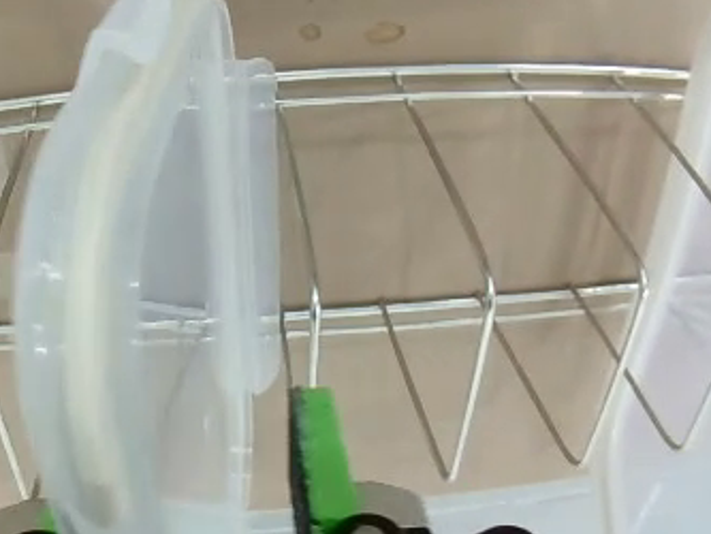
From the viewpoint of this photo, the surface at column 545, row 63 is 24 cm away.
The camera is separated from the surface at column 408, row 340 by 30 cm.
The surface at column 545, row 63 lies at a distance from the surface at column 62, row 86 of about 15 cm.
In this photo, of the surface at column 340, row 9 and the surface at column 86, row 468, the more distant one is the surface at column 340, row 9.
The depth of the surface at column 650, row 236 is 29 cm.
